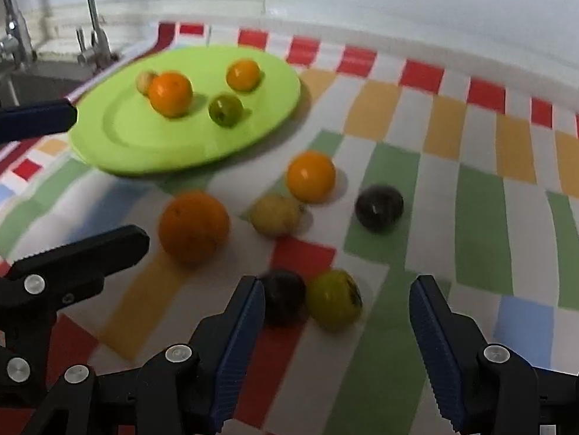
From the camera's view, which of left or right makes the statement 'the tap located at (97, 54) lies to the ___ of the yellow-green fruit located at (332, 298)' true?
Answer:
Left.
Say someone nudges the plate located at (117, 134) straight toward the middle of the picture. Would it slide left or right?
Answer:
Right.
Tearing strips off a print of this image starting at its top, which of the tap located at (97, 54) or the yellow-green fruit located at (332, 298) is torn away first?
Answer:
The tap.
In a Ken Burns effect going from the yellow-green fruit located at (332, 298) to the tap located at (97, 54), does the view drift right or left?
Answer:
Left.
